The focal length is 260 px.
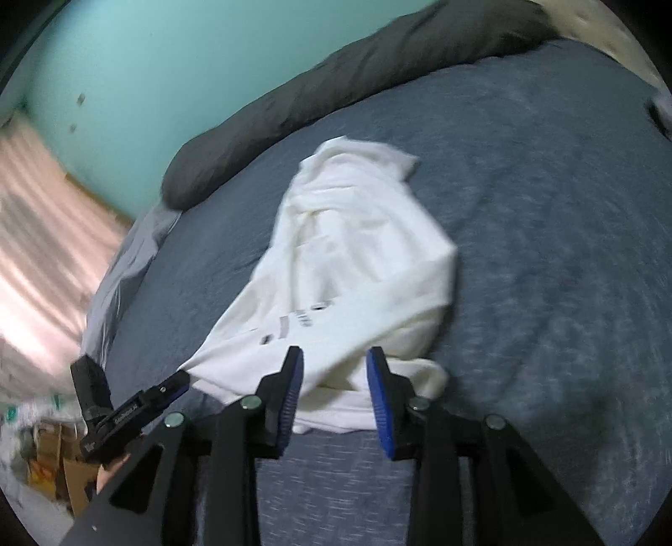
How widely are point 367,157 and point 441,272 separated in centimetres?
20.5

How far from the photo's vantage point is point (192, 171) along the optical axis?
0.867 metres

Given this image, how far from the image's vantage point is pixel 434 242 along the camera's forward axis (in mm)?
216

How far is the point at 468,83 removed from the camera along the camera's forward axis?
406mm

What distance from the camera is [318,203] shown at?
30.6cm

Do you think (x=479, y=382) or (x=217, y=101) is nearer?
(x=479, y=382)

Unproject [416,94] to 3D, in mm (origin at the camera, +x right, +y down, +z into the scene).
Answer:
(208, -489, 497)

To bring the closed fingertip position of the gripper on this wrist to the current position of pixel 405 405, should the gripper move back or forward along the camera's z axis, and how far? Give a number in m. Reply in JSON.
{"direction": "back", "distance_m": 0.048}

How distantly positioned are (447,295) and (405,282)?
0.038 metres

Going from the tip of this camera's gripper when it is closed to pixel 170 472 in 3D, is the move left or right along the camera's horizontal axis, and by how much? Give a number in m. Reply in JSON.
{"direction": "left", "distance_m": 0.047}

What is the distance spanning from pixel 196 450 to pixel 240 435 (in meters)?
0.022

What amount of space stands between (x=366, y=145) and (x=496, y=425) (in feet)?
1.143

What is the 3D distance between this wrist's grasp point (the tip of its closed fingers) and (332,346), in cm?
5.7

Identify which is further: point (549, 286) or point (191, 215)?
point (191, 215)

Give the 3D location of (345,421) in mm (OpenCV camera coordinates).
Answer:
(8, 104, 180)

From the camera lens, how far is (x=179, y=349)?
1.327ft

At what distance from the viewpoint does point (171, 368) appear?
385 millimetres

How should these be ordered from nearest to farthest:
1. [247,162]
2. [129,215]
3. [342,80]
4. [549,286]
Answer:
[549,286]
[342,80]
[247,162]
[129,215]

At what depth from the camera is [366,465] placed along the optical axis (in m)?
0.166

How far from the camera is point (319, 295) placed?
0.776 ft

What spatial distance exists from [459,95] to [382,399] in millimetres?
602

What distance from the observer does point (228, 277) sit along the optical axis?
43.9 centimetres

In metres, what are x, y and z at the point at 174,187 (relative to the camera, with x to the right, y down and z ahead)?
(-0.702, -0.437, 0.913)

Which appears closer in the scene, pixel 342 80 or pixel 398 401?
pixel 398 401

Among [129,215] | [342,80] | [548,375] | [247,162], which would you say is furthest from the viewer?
[129,215]

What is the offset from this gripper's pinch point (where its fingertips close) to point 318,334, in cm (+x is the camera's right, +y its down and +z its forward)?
(-1.3, 0.0, 6.8)

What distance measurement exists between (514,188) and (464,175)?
0.230 feet
